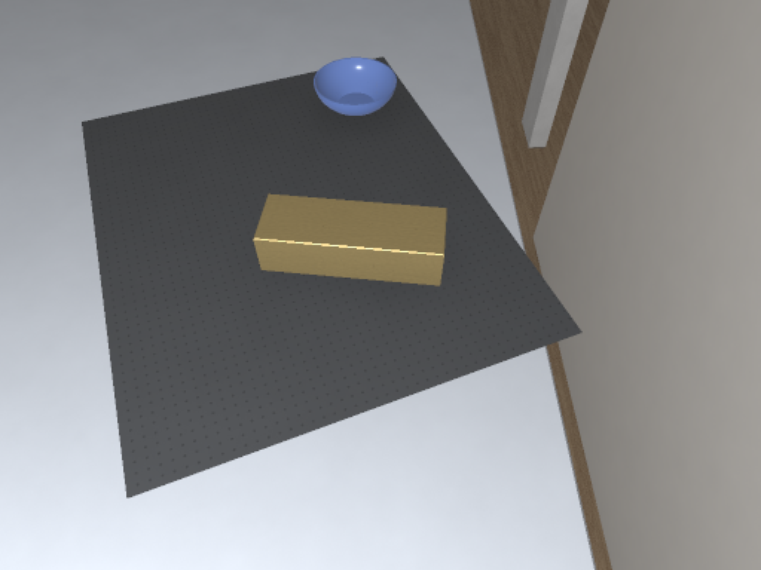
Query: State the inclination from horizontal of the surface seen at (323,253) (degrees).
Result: 89 deg
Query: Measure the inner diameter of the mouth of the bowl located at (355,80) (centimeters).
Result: 8.7 cm
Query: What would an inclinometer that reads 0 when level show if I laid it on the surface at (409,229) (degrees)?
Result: 0 deg
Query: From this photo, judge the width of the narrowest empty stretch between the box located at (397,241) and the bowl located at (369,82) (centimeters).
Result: 14.8 cm
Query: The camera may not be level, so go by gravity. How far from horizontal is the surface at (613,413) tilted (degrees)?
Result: 90 deg
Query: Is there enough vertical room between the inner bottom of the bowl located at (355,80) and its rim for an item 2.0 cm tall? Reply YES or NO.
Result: YES
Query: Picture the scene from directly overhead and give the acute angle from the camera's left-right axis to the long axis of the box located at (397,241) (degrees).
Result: 6 deg
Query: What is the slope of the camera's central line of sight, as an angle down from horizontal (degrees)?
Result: 53 deg
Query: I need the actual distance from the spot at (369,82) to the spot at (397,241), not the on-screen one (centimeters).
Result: 27.4 cm
